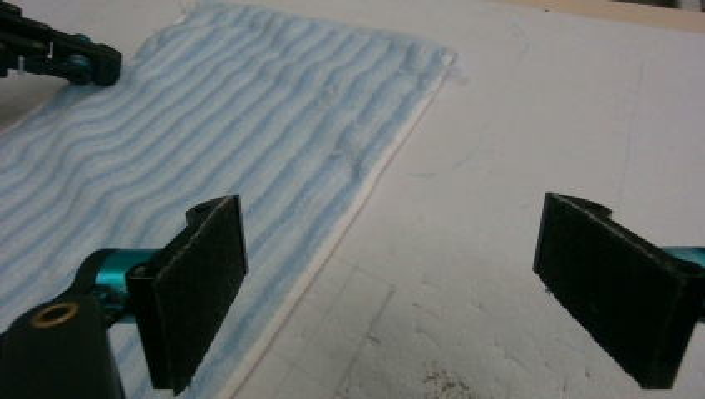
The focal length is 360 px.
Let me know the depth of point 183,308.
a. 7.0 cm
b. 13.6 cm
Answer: a
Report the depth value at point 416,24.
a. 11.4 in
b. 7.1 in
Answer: a
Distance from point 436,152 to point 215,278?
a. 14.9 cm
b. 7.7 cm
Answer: a
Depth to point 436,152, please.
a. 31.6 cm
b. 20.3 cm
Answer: b
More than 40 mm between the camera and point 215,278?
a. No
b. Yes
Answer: b
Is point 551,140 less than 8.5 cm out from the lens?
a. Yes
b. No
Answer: b
